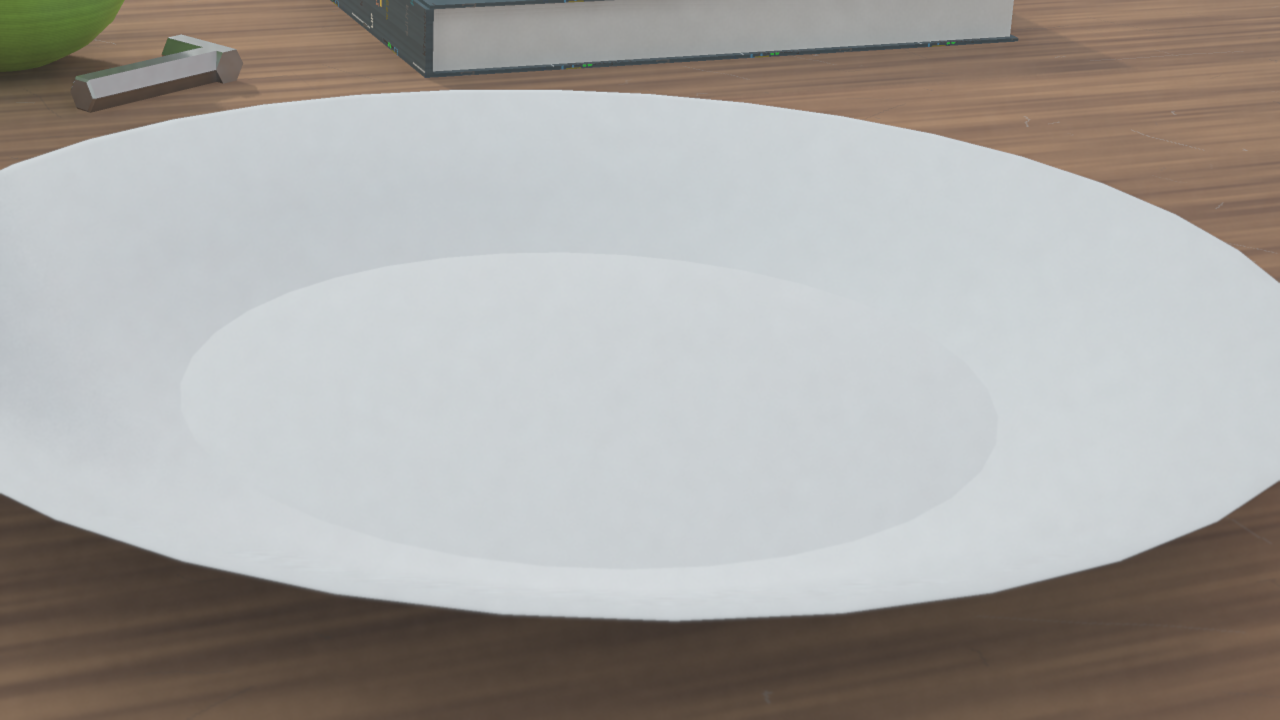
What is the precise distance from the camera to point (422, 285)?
441 mm

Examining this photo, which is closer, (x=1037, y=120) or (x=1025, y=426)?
(x=1025, y=426)

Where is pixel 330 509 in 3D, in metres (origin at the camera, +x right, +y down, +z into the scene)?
(-0.045, 0.022, 0.351)

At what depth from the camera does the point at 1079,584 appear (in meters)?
0.349

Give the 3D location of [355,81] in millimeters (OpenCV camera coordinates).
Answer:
(-69, -68, 584)

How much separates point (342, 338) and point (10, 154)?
0.138 meters

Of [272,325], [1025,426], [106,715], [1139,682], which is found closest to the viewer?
[106,715]

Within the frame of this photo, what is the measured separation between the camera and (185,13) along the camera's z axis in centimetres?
63.9

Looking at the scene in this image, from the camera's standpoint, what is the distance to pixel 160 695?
307 mm

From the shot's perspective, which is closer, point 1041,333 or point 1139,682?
point 1139,682

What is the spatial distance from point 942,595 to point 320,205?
201mm

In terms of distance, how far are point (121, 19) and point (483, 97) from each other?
17.4cm

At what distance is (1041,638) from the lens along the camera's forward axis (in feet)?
1.091

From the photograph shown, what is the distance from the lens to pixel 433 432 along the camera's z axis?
0.378 m

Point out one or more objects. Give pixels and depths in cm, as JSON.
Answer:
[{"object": "plate", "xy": [618, 355], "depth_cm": 41.3}]

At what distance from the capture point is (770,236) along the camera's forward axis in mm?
465

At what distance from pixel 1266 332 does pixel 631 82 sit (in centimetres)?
23.8

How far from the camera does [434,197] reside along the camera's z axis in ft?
1.540
